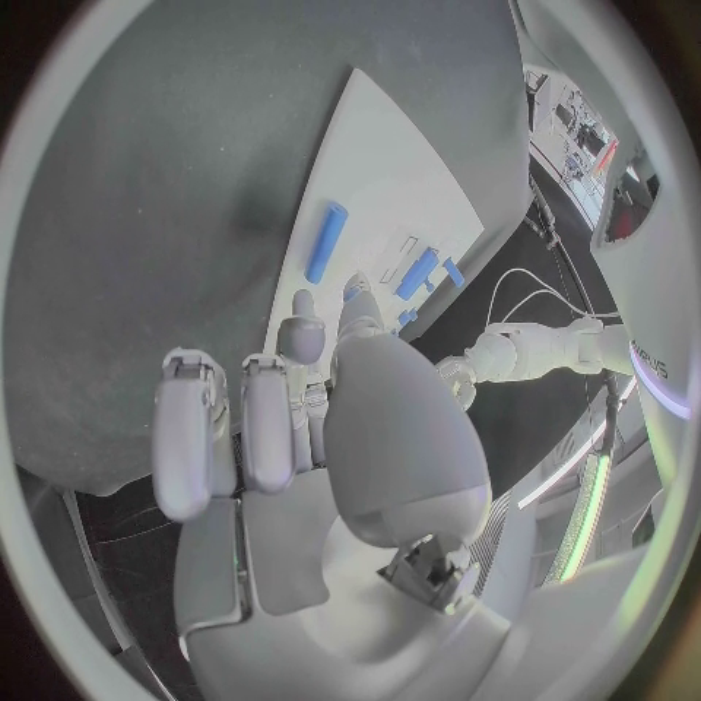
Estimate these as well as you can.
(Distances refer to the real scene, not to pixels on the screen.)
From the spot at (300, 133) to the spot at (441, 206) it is 176 millimeters.
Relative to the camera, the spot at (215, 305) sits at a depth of 124 millimeters.
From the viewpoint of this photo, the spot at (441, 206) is 183 millimeters away.
